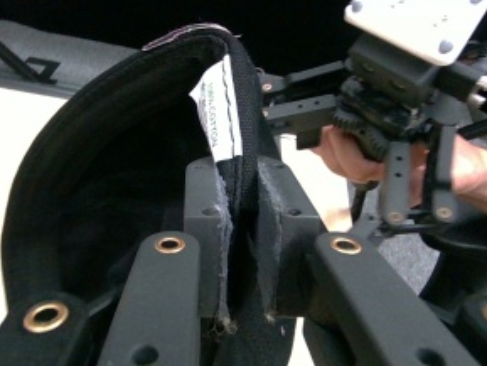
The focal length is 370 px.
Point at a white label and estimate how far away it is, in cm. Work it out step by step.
Location: (213, 95)
Endpoints: (198, 112), (237, 106)
Apparent size = √((237 - 198)² + (112 - 106)²) = 39 px
Real size ≈ 1.1 cm
Depth = focal length × real size / apparent size = 370 × 1.1 / 39 = 10.4 cm
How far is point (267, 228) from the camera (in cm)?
8.6
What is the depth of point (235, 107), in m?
0.104
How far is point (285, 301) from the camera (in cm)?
8.0
